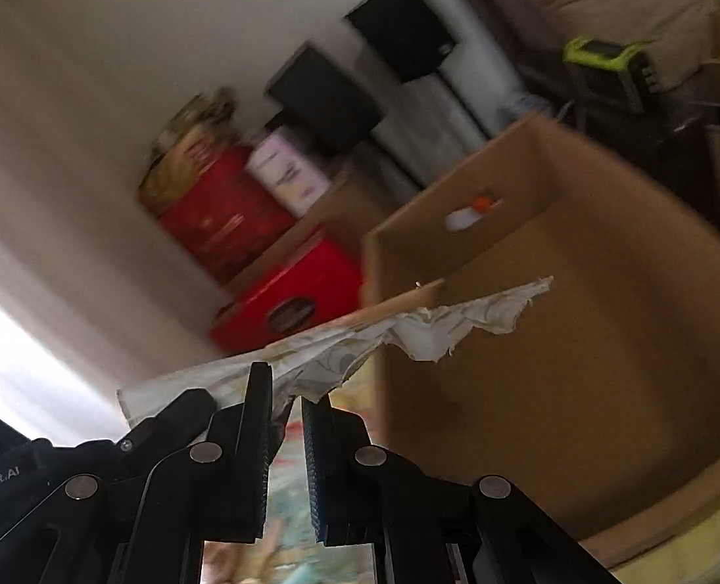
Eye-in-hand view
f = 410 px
depth of point (136, 2)
Looks like 74.6 cm.
In this picture, how far from the camera is point (333, 525)?
Roughly 6.6 cm.
For point (81, 373) and point (158, 439), whose distance to the camera is larger?
The farther one is point (81, 373).
What's the camera's distance to point (471, 73)?
Approximately 98.4 cm.
